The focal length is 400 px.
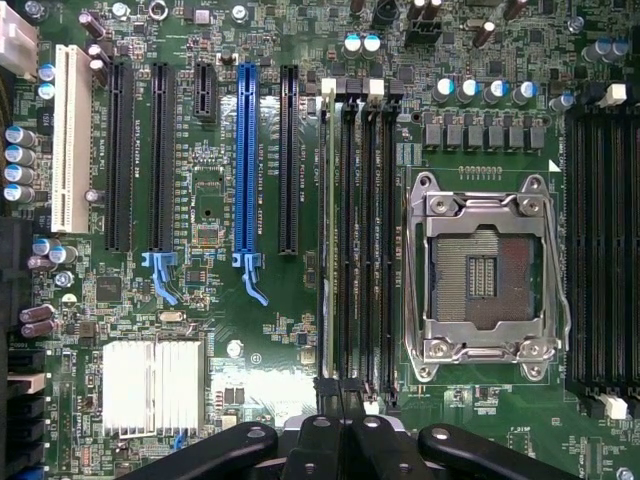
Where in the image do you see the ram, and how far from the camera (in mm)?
(329, 230), 188 mm

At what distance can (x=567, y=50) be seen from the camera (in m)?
0.200

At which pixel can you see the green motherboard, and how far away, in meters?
[215,331], 0.191 meters

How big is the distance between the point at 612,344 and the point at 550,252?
0.055m

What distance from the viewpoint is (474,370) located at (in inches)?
7.66

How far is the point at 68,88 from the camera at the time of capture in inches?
6.95

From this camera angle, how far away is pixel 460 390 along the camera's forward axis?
0.194 meters

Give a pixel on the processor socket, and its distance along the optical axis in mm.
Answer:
[487, 275], 194 mm

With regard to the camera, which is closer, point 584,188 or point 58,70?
point 58,70

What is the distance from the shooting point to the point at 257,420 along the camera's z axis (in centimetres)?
19.1

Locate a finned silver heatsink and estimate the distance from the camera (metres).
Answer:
[153, 386], 0.181 metres

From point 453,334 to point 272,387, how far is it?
9.2cm

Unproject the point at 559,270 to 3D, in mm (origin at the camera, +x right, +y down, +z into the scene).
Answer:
(120, 13, 195)

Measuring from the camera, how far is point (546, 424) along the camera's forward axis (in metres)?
0.196

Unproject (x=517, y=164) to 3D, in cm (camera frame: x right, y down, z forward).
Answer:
(10.0, -4.0, 19.7)

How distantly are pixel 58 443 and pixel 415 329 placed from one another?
182 mm

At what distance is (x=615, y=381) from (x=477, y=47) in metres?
0.181

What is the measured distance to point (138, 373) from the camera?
18.1 cm

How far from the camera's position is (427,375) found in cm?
19.3
